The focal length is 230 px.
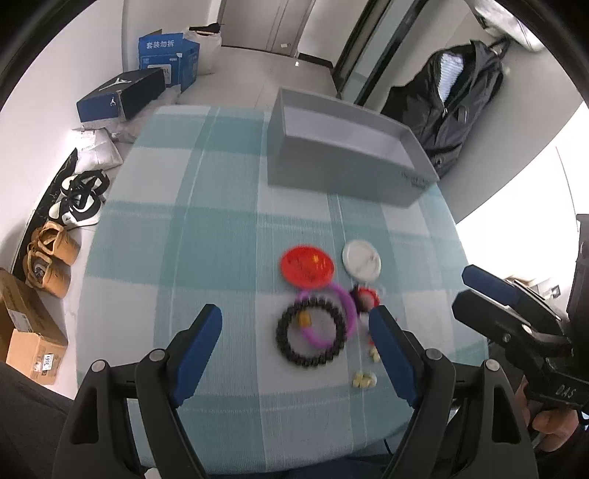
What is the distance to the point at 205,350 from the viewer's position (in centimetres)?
8.7

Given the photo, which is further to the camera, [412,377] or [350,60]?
[350,60]

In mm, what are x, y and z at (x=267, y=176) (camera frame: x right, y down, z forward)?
(-27, -74, 216)

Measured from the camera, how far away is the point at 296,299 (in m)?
0.174

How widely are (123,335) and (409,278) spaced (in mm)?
265

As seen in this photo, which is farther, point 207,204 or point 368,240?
point 368,240

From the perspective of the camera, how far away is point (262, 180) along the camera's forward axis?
21.5 cm

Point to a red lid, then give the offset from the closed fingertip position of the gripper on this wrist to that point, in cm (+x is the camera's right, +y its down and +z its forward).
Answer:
[307, 266], offset (1.1, -2.3, 5.0)

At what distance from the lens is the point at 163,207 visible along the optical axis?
17.1cm

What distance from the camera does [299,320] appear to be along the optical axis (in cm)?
15.6

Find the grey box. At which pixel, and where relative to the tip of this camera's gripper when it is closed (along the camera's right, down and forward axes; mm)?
(342, 162), offset (44, -114, 60)

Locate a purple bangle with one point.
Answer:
(352, 314)

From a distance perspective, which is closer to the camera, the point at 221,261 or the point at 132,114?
the point at 221,261

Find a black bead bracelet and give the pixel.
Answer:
(311, 334)

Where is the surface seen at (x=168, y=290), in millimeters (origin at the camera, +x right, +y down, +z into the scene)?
(-92, 29, 147)

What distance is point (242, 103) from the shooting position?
1.004 metres

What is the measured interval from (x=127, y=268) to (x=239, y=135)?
18.7 cm

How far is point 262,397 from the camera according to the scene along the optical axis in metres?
0.134

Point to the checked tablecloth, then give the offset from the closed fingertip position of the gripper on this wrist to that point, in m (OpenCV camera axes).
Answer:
[155,258], offset (-0.107, -0.029, 0.022)

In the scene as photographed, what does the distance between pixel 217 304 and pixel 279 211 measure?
9.9 cm

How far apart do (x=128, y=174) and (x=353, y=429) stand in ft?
1.012

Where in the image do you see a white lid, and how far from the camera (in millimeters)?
[362,261], 206 millimeters

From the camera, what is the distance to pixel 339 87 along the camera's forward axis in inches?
55.65
